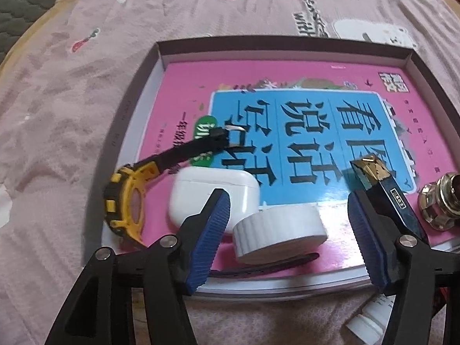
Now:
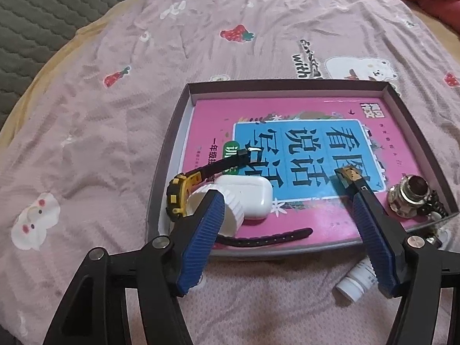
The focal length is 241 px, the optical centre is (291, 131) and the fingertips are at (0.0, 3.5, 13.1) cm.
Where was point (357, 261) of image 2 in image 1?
[376, 294]
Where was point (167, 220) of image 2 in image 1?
[111, 234]
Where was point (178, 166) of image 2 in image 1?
[135, 150]
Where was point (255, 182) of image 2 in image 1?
[233, 179]
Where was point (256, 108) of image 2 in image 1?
[243, 72]
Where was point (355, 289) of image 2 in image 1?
[371, 330]
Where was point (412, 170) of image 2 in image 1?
[447, 163]
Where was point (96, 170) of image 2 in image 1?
[46, 156]
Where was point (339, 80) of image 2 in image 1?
[353, 41]
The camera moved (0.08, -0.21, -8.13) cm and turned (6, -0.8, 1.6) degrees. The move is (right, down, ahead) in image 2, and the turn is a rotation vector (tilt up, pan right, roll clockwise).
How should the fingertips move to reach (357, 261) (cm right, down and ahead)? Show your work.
In image 1: (376, 294)
Lens distortion: too large to triangulate
Estimated depth ≈ 20.3 cm
Right of the camera ≈ 6.4 cm
Down from the camera ≈ 12.7 cm
From the fingertips = (right, down, depth) - fingertips = (6.4, 12.7, 20.3) - (0.0, 3.5, 13.1) = (6.4, 9.2, 7.2) cm
Between the fingers? no
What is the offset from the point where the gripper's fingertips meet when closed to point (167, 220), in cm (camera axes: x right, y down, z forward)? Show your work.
In image 1: (111, 234)
Lens distortion: too large to triangulate
Estimated depth ≈ 20.1 cm
Right of the camera ≈ -12.1 cm
Down from the camera ≈ 8.7 cm
From the fingertips = (right, down, depth) - fingertips = (-12.1, 8.7, 20.1) - (0.0, 3.5, 13.1) = (-12.1, 5.2, 7.0) cm
Between the fingers? no
